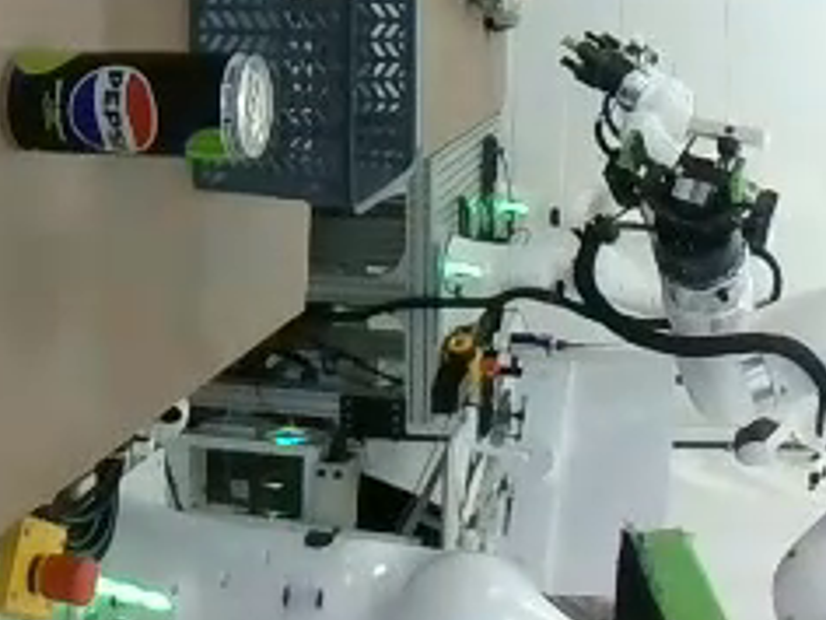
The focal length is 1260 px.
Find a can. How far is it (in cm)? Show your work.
Pixel: (176, 103)
Edge pixels: (4, 103), (274, 107)
Size in the image = sqrt((274 - 4)^2 + (107 - 103)^2) = 270 px
True size ≈ 14.9 cm
Distance = focal length * true size / size in the image = 1260 * 14.9 / 270 = 69.5 cm
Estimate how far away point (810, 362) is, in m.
1.05
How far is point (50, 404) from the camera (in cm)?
76.0
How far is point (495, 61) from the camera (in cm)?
356.1
